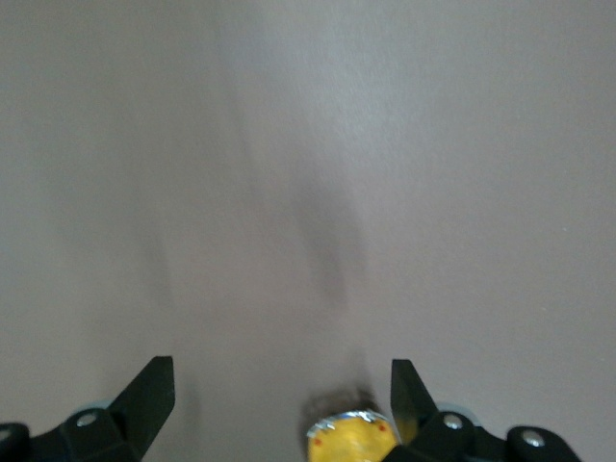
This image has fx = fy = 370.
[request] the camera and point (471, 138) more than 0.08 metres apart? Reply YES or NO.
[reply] YES
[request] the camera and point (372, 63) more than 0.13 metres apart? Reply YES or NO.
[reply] YES
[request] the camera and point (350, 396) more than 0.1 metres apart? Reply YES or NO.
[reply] YES
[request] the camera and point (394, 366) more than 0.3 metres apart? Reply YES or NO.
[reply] NO
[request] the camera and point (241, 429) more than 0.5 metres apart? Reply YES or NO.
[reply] NO
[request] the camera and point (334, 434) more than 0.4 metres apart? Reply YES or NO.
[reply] NO
